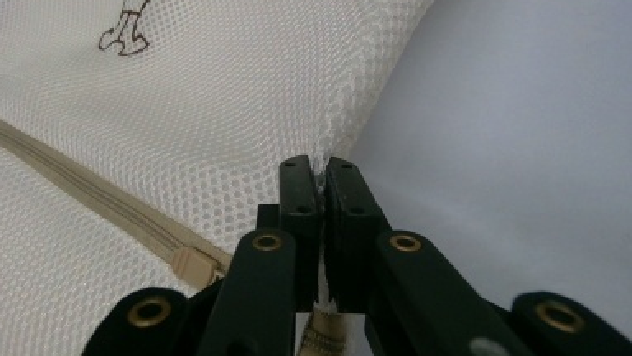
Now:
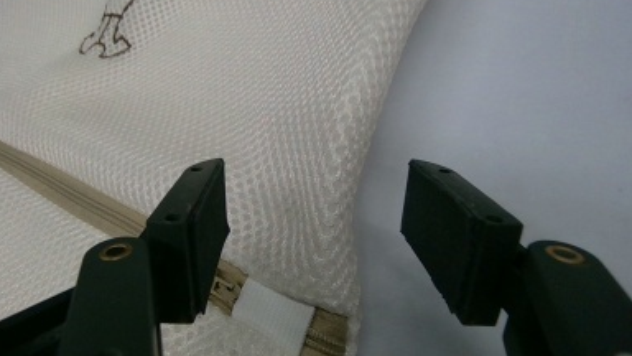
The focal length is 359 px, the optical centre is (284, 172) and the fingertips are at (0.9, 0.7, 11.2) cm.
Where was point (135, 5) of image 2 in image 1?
[153, 2]
